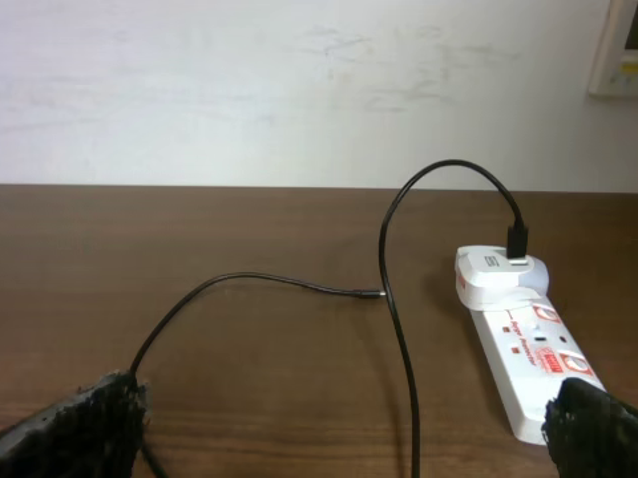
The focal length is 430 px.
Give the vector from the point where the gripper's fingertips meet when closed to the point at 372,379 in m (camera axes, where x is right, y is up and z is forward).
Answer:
(0.033, -0.069, 0.222)

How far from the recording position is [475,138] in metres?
0.581

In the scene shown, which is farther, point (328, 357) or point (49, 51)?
point (49, 51)

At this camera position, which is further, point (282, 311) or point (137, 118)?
point (137, 118)

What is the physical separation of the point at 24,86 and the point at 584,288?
70.9 cm

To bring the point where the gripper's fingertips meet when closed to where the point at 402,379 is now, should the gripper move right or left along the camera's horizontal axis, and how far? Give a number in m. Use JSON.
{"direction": "right", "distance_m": 0.055}

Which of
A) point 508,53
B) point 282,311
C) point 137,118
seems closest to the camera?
point 282,311

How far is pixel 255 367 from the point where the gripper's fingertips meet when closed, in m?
0.250

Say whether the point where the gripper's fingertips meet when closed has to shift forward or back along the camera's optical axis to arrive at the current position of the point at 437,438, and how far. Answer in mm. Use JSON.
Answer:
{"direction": "forward", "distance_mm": 177}

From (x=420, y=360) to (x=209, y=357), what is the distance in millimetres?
164

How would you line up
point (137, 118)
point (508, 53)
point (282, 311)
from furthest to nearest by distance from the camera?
point (137, 118), point (508, 53), point (282, 311)

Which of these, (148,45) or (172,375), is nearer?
(172,375)

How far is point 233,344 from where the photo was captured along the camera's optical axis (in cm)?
35.3

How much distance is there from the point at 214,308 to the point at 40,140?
16.33 inches

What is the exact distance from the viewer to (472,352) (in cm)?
33.6

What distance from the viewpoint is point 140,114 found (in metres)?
0.591

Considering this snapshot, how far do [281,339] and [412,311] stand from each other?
119mm

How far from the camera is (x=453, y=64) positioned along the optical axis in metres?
0.535

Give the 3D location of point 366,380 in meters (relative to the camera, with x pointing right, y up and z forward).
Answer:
(0.035, -0.104, 0.315)

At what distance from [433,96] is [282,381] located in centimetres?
41.7

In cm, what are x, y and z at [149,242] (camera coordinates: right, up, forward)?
(-18.9, -0.4, 49.9)

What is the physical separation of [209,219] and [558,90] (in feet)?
1.580

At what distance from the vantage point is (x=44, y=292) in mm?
421

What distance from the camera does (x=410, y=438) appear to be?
27.3cm

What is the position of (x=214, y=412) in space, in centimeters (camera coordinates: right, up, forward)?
(-7.0, -11.7, 29.6)

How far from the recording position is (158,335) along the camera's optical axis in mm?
364

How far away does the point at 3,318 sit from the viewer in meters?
0.390
